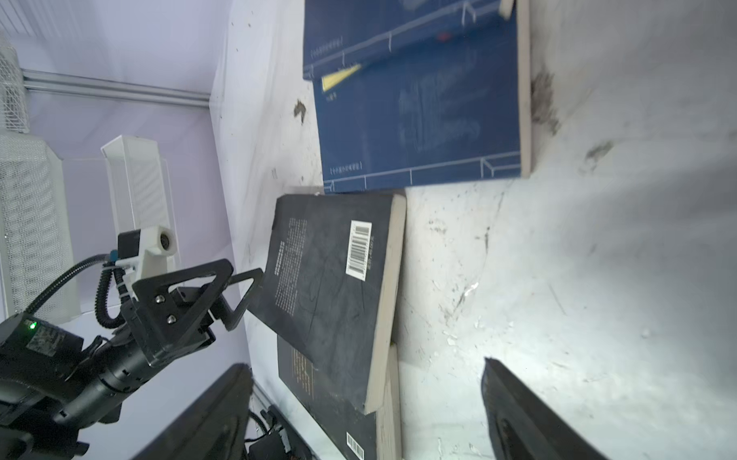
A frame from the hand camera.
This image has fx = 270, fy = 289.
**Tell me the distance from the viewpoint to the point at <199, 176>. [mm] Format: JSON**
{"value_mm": 740}

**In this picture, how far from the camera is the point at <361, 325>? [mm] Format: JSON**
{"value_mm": 206}

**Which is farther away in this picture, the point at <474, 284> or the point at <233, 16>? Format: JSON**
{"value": "point at <233, 16>"}

